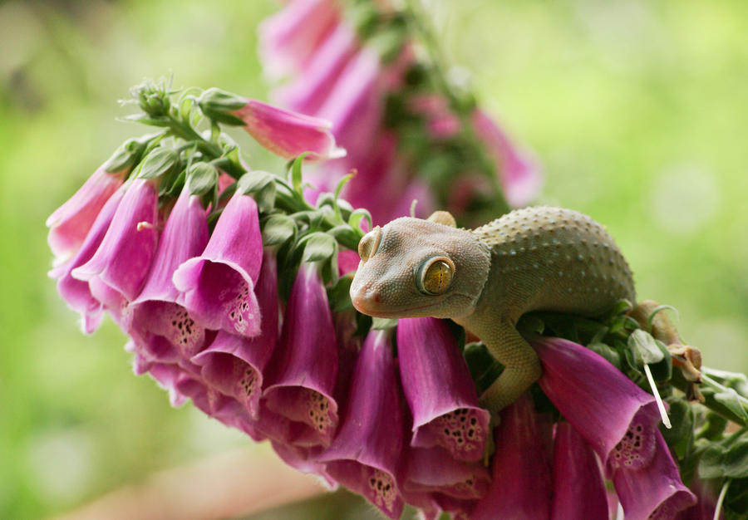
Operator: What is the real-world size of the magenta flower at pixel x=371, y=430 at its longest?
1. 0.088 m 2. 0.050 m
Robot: 2. 0.050 m
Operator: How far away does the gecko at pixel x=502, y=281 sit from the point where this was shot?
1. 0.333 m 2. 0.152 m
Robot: 1. 0.333 m
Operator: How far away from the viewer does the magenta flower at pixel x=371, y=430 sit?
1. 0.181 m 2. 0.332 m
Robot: 2. 0.332 m
